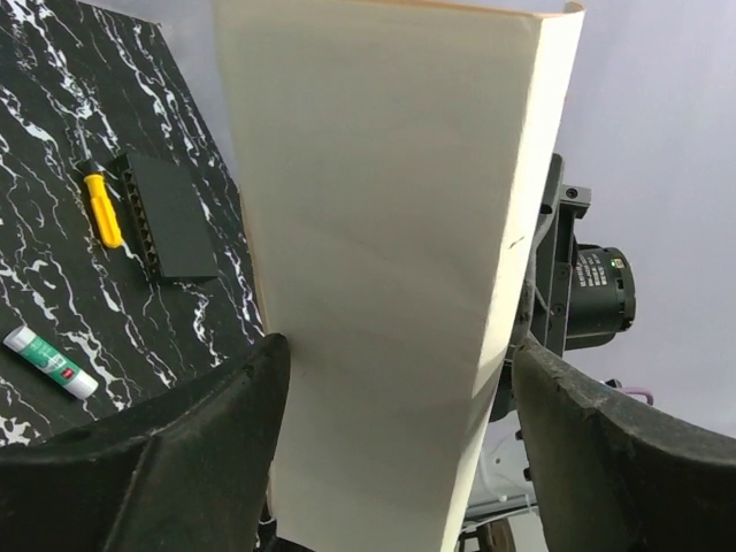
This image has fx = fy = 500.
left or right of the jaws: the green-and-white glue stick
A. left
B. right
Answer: A
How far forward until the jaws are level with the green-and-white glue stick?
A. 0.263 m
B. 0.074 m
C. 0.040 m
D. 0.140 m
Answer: D
